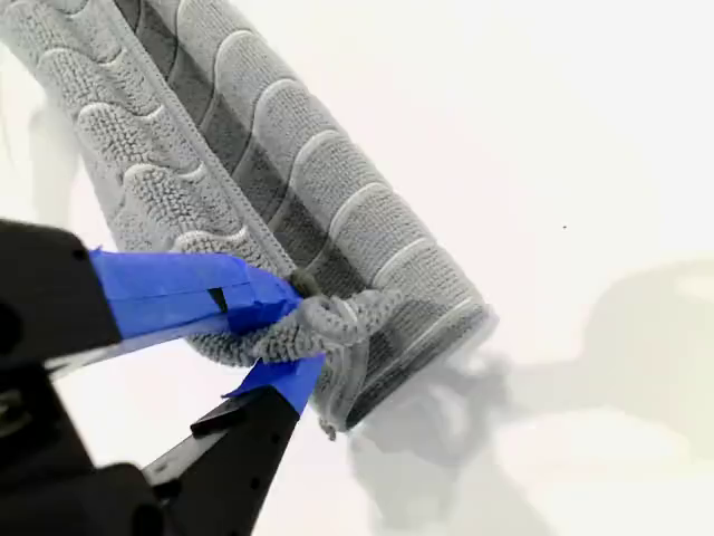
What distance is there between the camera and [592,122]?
0.146 meters

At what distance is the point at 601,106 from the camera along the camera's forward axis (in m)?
0.144

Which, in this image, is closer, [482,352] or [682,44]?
[682,44]

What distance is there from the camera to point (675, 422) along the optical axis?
6.36 inches

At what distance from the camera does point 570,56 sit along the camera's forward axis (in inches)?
5.65

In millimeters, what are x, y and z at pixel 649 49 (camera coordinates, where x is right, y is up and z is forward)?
(78, 58, 136)

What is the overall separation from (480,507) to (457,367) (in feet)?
0.193

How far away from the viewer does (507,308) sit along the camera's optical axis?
171 millimetres

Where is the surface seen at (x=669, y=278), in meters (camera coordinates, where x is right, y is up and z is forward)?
(0.091, -0.003, 0.150)

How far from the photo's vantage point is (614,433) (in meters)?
0.171

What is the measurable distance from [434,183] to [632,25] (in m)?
0.069

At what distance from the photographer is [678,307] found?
0.151 meters

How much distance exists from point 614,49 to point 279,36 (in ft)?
0.354

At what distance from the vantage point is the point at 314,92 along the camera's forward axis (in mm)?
177

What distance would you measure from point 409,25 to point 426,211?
59 mm

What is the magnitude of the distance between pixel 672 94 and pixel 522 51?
4.2 cm

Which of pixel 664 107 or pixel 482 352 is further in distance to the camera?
pixel 482 352

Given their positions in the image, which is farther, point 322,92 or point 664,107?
point 322,92

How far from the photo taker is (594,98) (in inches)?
5.67

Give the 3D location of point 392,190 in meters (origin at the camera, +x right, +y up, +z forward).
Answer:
(0.010, 0.026, 0.169)

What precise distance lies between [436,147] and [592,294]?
0.223 ft
